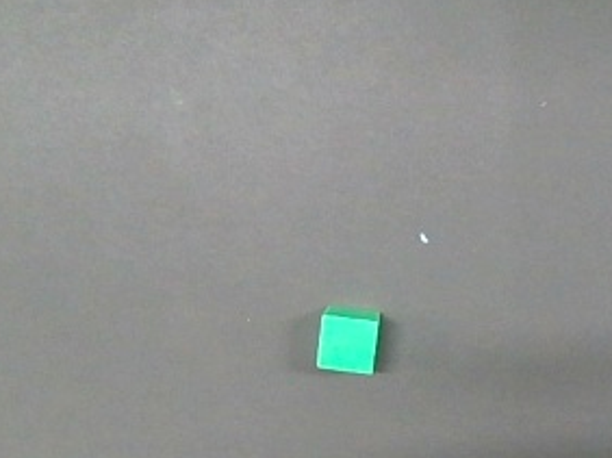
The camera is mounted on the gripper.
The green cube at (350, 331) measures 38 millimeters across.
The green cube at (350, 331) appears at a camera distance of 551 millimeters.
